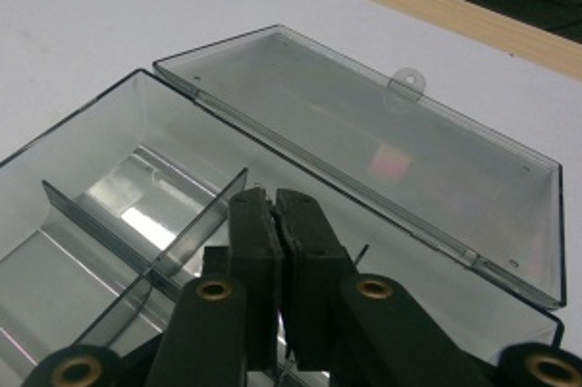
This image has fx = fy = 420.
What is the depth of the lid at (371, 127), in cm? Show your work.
Physical size: about 19.7 cm
Opposite edges: (230, 38), (561, 246)
Size in pixels = sqrt((561 - 230)^2 + (246 - 38)^2) = 391 px
Distance from the camera = focal length * physical size / size in pixels = 420 * 19.7 / 391 = 21.2 cm
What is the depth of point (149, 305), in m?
0.168
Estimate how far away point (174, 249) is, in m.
0.165
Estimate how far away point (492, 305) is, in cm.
15.6
